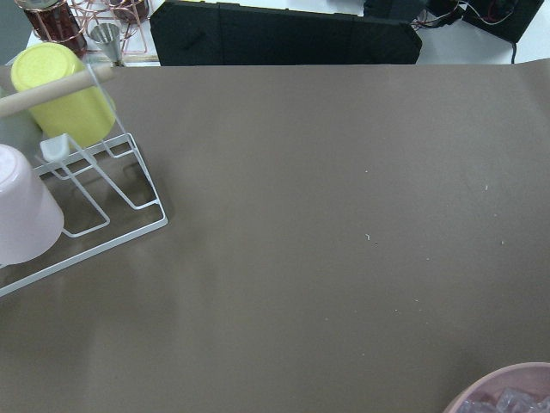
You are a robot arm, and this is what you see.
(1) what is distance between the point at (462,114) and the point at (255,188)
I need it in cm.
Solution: 29.9 cm
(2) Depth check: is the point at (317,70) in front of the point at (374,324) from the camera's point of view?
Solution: no
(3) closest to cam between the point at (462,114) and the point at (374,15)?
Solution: the point at (462,114)
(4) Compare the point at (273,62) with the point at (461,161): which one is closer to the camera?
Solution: the point at (461,161)
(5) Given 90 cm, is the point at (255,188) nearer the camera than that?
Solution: yes
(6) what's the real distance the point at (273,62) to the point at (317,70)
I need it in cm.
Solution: 8.2 cm
